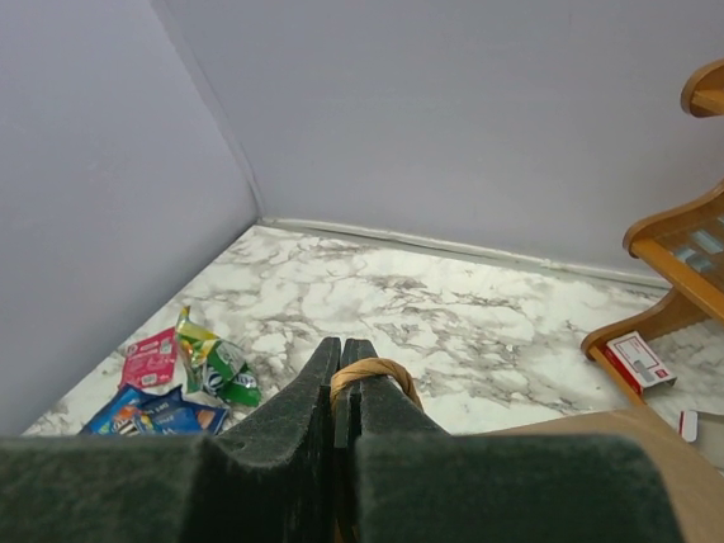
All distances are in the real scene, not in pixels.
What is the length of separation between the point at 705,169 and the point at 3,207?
0.879 metres

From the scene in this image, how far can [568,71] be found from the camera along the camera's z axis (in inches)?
21.80

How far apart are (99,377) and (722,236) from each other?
83.3 cm

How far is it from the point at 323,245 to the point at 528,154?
394mm

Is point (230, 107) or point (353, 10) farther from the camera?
point (230, 107)

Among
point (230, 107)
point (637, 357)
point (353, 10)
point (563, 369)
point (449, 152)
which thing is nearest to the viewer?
point (637, 357)

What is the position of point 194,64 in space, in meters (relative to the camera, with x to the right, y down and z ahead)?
(-0.288, -0.357, 0.868)

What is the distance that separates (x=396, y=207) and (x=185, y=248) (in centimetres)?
40.1

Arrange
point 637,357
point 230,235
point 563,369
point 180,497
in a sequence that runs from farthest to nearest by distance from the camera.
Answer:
1. point 230,235
2. point 563,369
3. point 637,357
4. point 180,497

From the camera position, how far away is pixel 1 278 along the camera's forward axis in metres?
0.697

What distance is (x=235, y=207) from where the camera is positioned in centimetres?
101.0

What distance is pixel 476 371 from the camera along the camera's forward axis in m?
0.600

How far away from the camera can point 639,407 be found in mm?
487

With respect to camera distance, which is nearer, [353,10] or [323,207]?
[353,10]

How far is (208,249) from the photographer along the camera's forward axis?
0.974 m

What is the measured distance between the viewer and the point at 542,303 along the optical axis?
0.658 meters

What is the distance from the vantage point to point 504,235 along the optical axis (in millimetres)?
748

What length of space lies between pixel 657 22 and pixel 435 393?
17.62 inches

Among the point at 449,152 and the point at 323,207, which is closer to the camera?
the point at 449,152

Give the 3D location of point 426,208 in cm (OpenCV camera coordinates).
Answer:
(10.3, -9.9, 79.8)

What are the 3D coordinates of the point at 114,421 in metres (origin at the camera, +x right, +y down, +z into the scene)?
(-0.294, 0.179, 0.587)

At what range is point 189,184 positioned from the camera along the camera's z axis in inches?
36.03

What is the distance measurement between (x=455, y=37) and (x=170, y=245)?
59.8 centimetres
